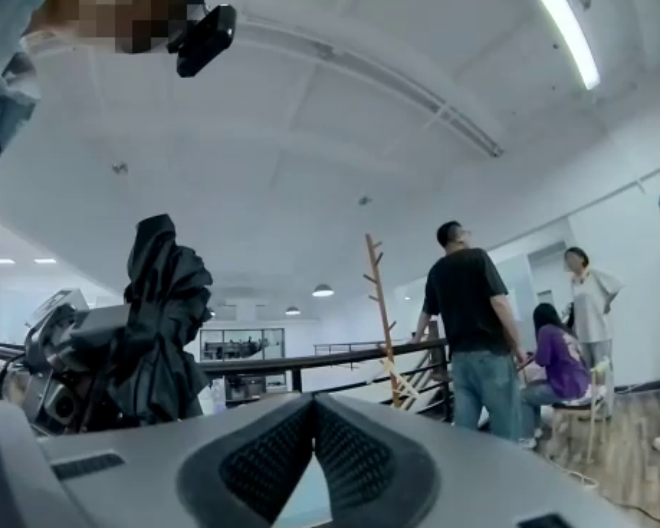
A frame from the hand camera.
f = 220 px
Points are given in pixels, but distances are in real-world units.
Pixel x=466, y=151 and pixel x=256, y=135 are 3.29 m apart.
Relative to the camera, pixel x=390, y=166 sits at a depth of 3.50 m.
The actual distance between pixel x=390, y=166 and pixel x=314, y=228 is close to 2.26 m.
